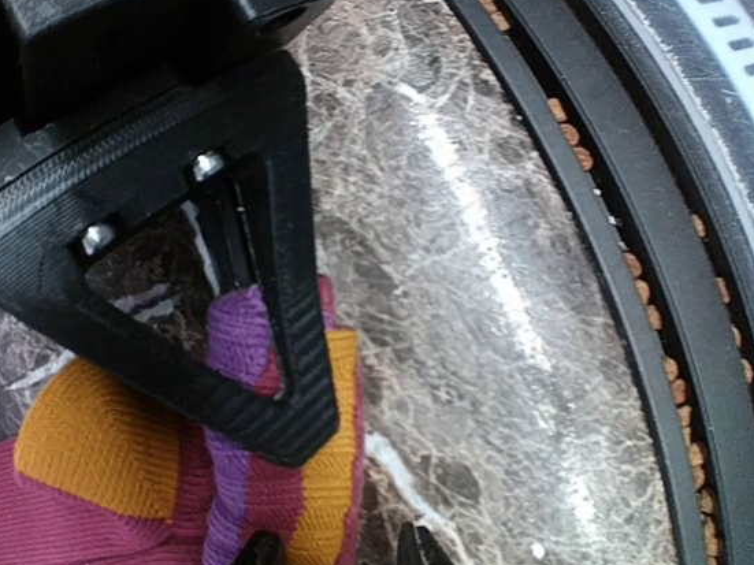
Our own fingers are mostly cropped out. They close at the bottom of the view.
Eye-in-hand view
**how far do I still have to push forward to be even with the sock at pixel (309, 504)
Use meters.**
Estimated 0.006 m.

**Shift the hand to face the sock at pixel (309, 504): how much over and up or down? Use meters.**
Needs 0.007 m to the left and 0.008 m up to point at the sock at pixel (309, 504).

